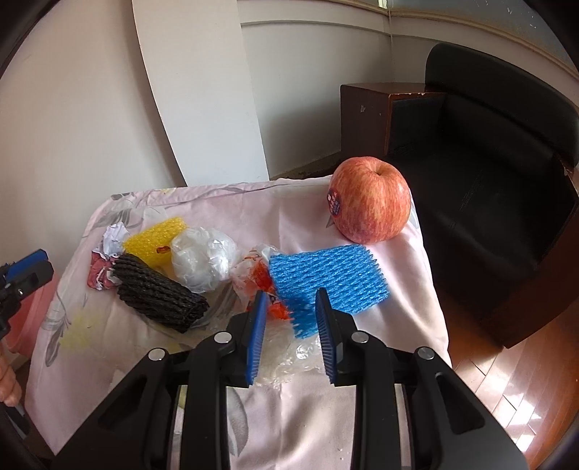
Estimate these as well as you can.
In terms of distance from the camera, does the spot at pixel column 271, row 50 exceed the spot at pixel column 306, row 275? yes
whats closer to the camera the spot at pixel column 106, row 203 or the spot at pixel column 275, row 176 the spot at pixel column 106, row 203
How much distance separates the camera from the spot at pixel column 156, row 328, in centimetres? 16.9 cm
